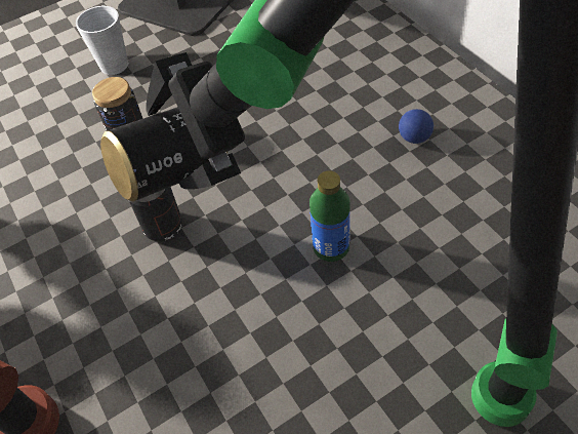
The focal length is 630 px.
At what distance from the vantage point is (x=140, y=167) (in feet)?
1.935

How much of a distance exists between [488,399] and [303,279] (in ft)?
0.962

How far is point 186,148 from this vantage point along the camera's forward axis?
2.010ft

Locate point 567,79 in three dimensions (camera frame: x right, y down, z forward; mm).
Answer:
(165, -82, 371)

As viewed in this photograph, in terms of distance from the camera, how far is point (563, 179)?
0.440m

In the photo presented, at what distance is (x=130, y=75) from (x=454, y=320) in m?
0.755

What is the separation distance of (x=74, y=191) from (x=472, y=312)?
65.7 cm

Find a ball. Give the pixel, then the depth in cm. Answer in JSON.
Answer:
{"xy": [416, 126], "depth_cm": 100.4}

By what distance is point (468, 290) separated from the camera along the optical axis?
884 mm

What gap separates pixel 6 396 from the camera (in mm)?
703

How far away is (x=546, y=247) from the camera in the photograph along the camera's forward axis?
0.501 meters

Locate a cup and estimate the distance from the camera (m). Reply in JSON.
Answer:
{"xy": [104, 40], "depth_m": 1.128}

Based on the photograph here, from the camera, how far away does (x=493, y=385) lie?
747mm

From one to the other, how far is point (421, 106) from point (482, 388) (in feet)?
1.697

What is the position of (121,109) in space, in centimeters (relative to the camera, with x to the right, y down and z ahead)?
(-27.4, -17.6, 101.6)

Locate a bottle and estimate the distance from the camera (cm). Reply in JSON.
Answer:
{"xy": [330, 218], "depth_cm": 83.7}

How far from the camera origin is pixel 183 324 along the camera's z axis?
2.905 feet

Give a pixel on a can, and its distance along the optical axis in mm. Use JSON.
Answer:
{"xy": [150, 154], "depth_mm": 594}
